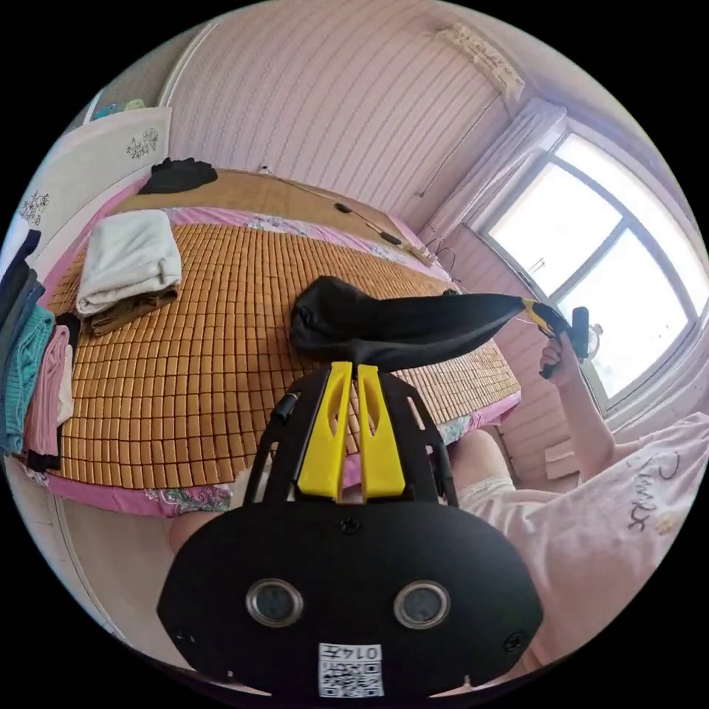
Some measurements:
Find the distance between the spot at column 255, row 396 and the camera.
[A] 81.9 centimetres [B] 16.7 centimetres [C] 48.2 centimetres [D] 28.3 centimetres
[C] 48.2 centimetres
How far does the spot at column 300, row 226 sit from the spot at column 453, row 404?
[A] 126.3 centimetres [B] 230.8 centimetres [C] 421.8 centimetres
[A] 126.3 centimetres
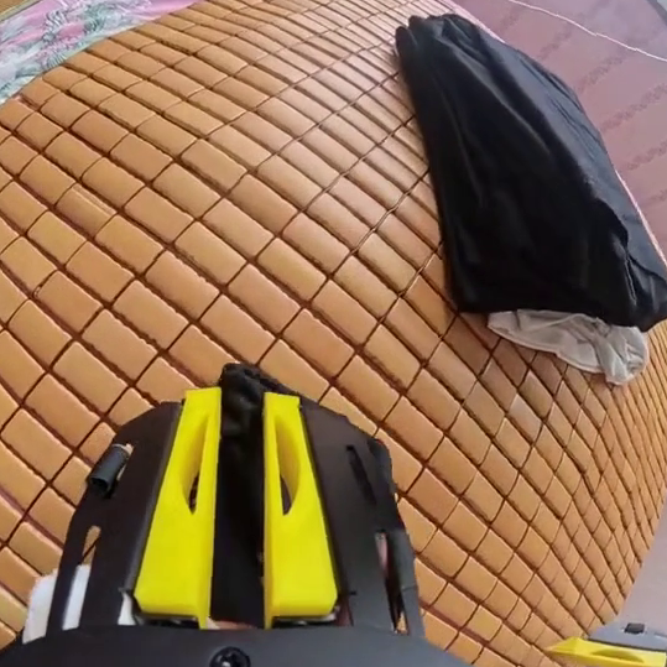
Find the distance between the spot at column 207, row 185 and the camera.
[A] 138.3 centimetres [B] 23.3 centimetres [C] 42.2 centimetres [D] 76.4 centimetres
[B] 23.3 centimetres
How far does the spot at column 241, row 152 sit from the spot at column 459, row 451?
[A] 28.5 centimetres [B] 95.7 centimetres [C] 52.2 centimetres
[A] 28.5 centimetres
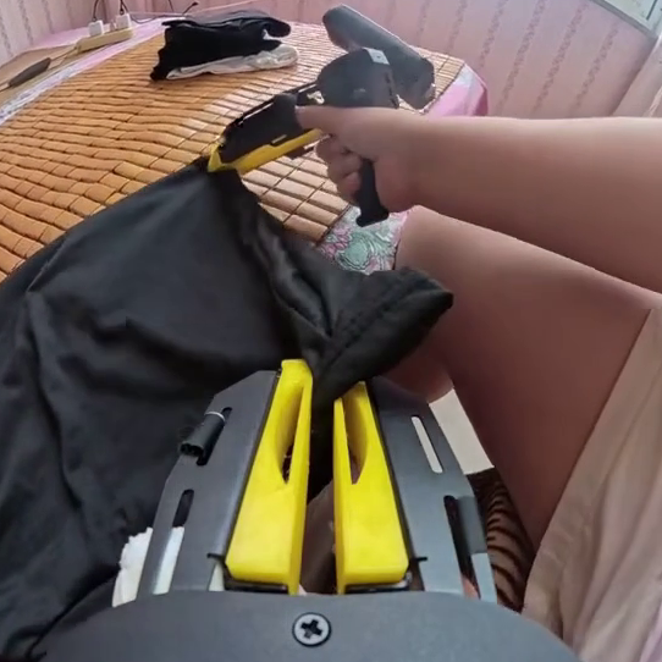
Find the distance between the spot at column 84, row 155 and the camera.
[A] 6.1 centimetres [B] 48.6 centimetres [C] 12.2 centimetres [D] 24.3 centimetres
[B] 48.6 centimetres
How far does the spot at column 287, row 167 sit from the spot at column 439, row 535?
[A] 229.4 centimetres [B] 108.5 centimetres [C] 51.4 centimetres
[C] 51.4 centimetres
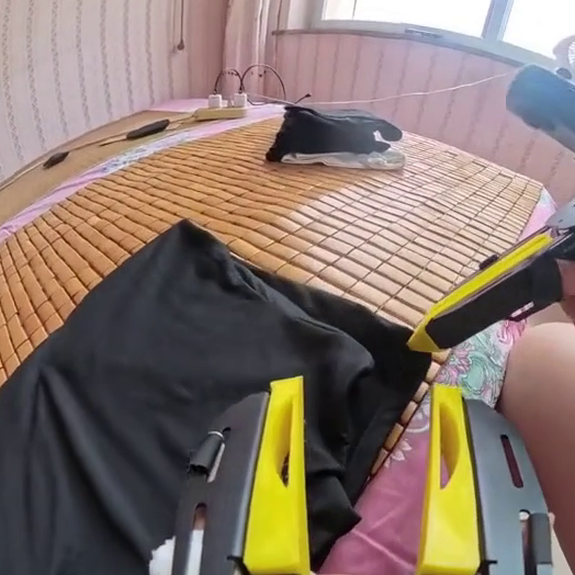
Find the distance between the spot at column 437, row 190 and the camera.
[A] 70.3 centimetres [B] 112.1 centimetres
[A] 70.3 centimetres
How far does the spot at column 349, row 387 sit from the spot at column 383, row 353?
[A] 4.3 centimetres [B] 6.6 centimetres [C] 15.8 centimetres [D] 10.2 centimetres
[B] 6.6 centimetres
